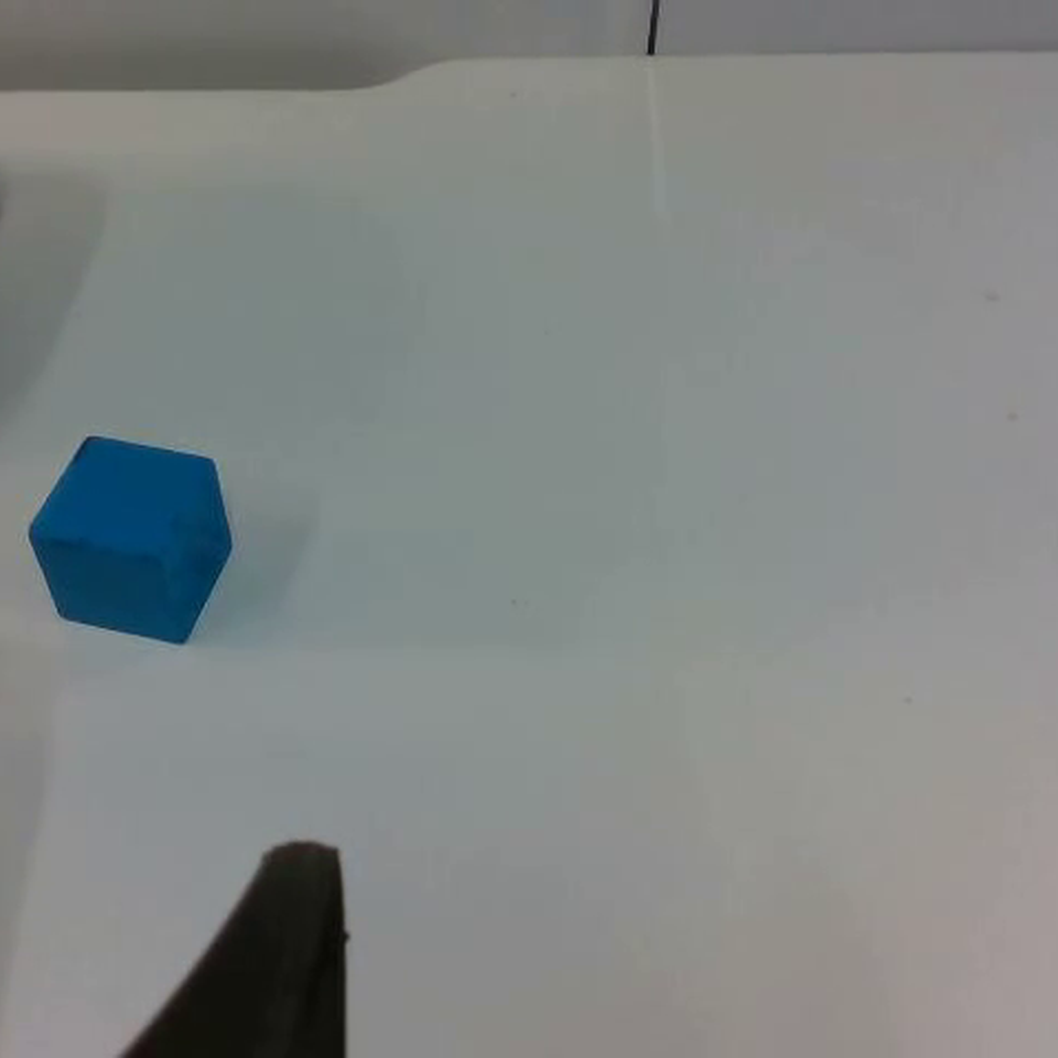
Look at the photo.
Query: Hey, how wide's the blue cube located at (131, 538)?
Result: 7.1 cm.
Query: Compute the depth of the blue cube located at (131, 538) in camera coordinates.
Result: 44.9 cm.
